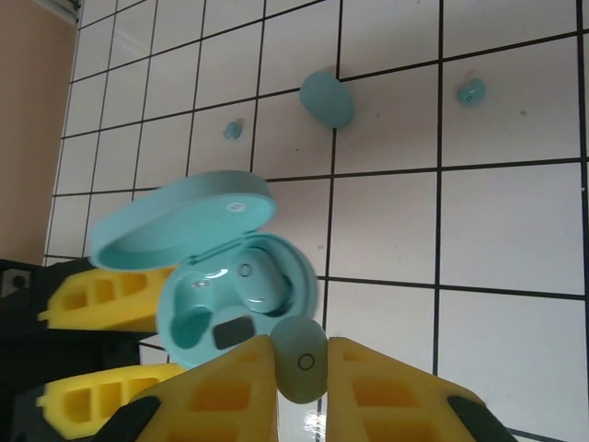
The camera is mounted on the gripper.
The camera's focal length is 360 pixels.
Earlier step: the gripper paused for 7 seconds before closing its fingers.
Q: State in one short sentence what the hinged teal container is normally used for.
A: It is normally used to store and charge wireless earbuds.
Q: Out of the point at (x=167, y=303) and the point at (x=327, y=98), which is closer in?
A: The point at (x=167, y=303), I think.
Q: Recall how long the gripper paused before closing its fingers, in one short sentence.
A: The gripper paused for 7 seconds.
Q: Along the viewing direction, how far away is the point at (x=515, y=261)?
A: It's roughly 27.5 centimeters from the lens.
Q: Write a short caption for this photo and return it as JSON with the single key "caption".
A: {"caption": "Yellow gripper fingers working with small teal items above a white surface with a black grid"}
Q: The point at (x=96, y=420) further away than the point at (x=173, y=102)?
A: no
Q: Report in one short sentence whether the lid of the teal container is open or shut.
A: The lid is open.
